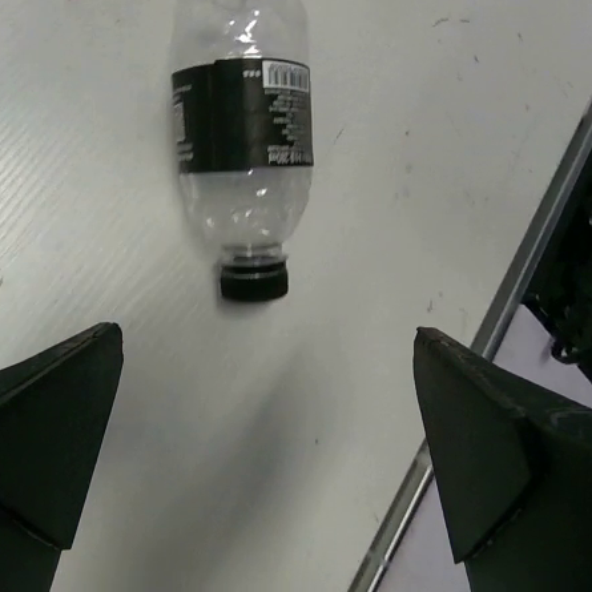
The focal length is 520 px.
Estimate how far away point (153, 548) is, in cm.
24.5
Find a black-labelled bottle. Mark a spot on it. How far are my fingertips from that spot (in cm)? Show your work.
Where the fingertips would meet: at (265, 336), depth ≈ 14.9 cm
Black-labelled bottle: at (242, 85), depth ≈ 20.2 cm
Ahead = object depth - fingertip depth = 20.2 - 14.9 = 5.3 cm
Right of the fingertips ≈ -1.1 cm
Down from the fingertips ≈ -9.1 cm
Total distance = √(ahead² + right² + down²) = √(5.3² + (-1.1)² + (-9.1)²) = 10.6 cm
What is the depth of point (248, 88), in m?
0.203
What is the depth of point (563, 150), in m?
0.393
